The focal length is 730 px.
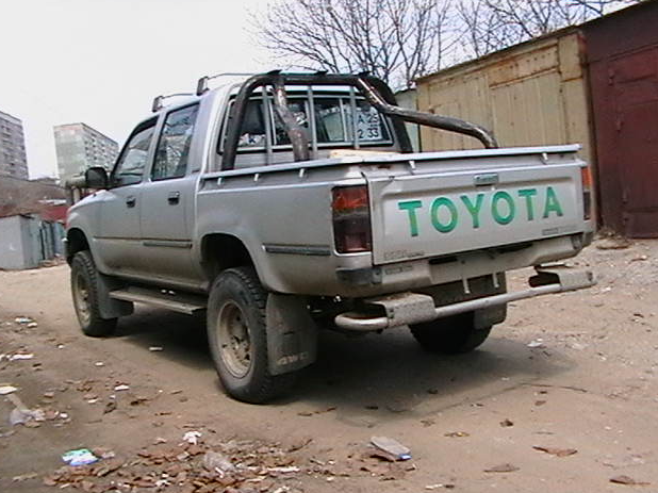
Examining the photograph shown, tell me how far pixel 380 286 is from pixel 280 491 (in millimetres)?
1231

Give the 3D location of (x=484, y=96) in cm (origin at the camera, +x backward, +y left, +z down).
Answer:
(-1211, -257, -247)

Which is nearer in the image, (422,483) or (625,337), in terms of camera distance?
(422,483)

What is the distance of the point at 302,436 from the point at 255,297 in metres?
0.97

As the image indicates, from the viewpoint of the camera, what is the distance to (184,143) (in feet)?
19.5

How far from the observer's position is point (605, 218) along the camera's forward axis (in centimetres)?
1040

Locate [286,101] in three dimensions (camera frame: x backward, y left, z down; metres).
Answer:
(-5.56, 0.32, -1.10)

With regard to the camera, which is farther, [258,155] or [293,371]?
[258,155]

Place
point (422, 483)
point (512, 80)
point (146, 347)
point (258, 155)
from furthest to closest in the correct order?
1. point (512, 80)
2. point (146, 347)
3. point (258, 155)
4. point (422, 483)

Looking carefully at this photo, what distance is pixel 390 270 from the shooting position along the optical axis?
13.6ft

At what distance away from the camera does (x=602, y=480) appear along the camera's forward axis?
349 centimetres

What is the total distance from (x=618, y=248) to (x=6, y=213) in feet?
79.5

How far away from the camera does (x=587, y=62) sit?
10317mm

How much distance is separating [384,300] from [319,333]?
291 cm

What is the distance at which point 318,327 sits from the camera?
5.00 m

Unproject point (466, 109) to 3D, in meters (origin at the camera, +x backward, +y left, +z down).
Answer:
(-12.48, -2.34, -2.33)

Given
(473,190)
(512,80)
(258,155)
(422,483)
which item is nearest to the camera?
(422,483)

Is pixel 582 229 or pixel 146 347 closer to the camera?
pixel 582 229

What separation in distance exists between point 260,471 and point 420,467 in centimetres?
83

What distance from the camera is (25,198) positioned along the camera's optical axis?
3238 cm

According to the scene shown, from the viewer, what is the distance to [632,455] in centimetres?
380

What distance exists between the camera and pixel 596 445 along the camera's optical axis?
3.95 metres

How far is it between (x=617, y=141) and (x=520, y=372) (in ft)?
18.8
